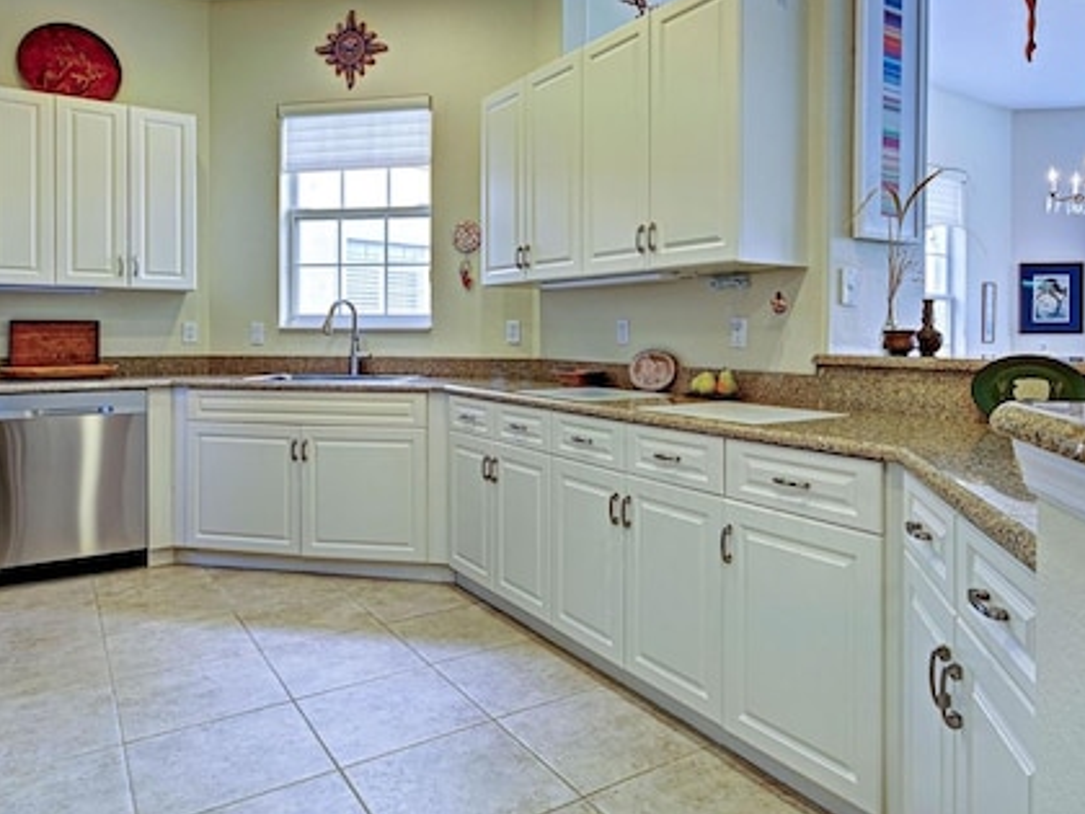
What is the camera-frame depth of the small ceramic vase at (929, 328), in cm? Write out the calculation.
Opposite edges: (926, 298), (931, 357)
Real size across the line of sight ≈ 18.1 cm
Apparent size = √((931 − 926)² + (357 − 298)²) = 59 px
Focal length ≈ 830 px
Distance = focal length × real size ÷ apparent size = 830 × 18.1 ÷ 59 = 254.6 cm
